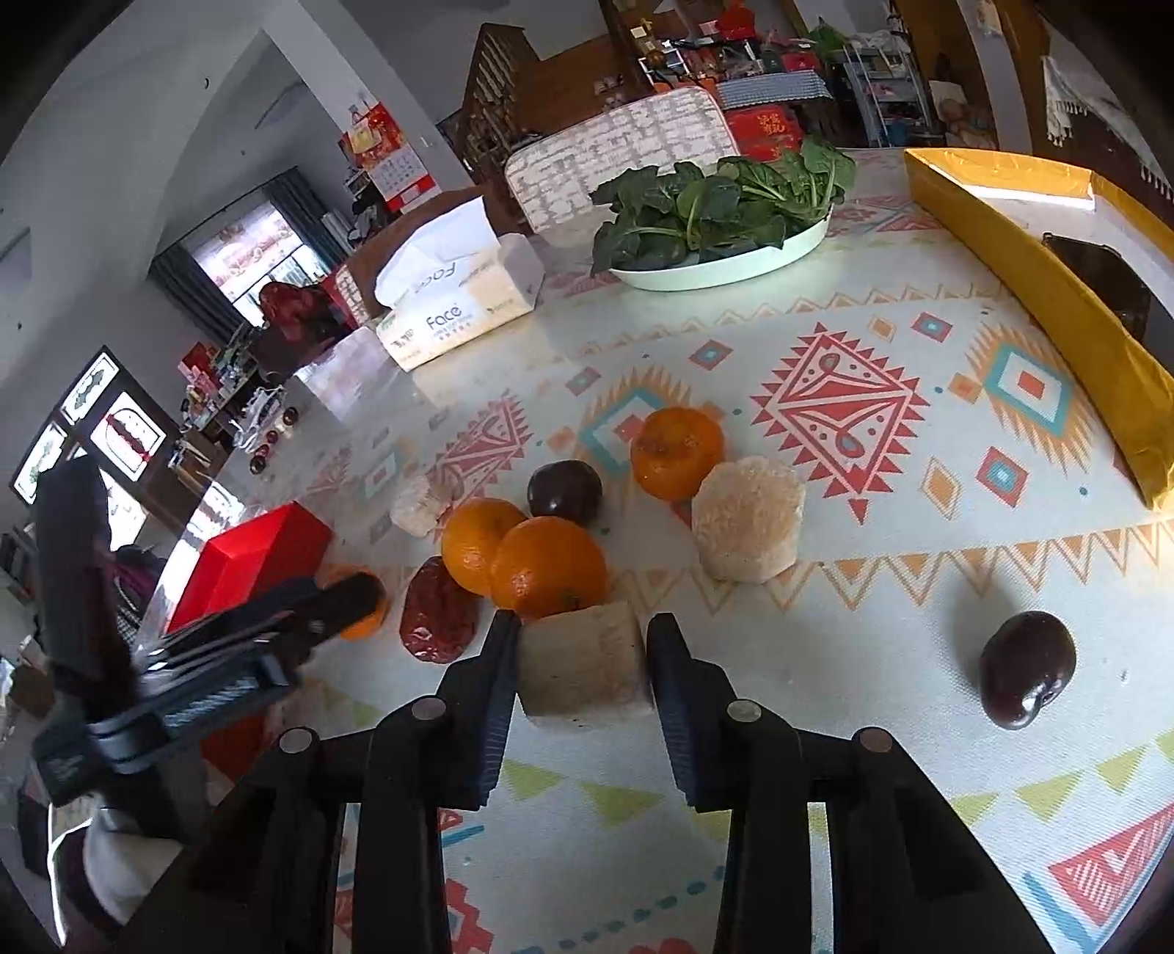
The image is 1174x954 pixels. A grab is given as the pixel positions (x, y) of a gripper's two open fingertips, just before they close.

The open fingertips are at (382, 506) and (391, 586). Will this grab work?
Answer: No

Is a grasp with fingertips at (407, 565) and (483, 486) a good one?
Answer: No

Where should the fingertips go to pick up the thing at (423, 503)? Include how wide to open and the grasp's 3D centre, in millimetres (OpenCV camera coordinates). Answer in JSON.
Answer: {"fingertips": [[394, 549], [461, 473]], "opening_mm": 53, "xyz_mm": [-78, 2, 223]}

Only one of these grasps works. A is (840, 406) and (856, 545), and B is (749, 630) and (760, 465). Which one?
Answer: B

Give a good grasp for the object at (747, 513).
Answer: [[667, 563], [838, 514]]

